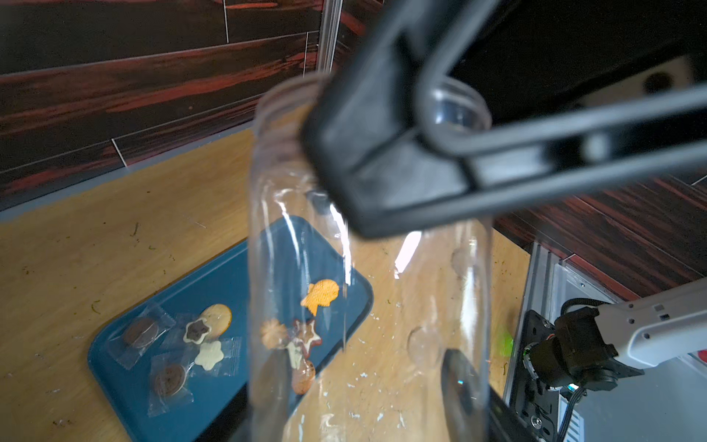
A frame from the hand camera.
With the gripper as reference, the dark blue rectangular tray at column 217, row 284 sits to the left.
With the gripper as reference, the dark cookie at column 141, row 333 sits to the left.
The forward distance from the fingertips along the gripper's pointing direction to the dark blue rectangular tray is 9 in.
The estimated depth of the dark cookie at column 141, row 333 from the camera is 12 in.
